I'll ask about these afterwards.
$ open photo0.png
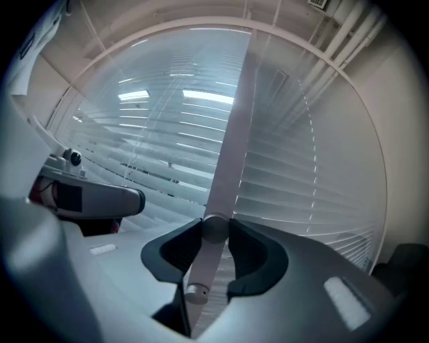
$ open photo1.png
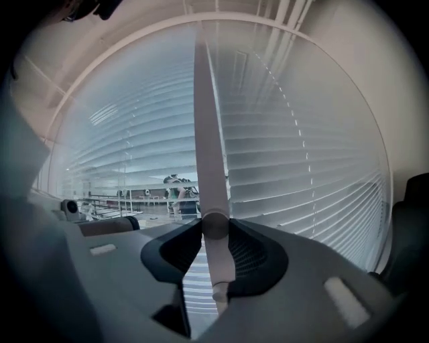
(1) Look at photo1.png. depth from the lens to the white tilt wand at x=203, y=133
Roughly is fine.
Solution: 0.12 metres
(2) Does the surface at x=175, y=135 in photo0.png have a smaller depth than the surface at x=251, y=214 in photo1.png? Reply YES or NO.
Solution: NO
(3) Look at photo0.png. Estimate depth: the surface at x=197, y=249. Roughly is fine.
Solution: 0.09 metres
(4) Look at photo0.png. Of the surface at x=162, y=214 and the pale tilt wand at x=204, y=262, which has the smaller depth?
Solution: the pale tilt wand at x=204, y=262
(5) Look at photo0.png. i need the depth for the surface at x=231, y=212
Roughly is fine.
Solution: 0.11 metres
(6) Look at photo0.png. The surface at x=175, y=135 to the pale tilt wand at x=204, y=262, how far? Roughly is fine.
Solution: 0.20 metres
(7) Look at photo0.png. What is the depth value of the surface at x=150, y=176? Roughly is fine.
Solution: 0.15 metres
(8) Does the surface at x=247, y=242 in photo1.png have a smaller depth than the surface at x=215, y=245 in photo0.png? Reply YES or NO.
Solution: YES
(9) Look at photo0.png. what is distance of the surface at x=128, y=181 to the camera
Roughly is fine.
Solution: 0.15 metres
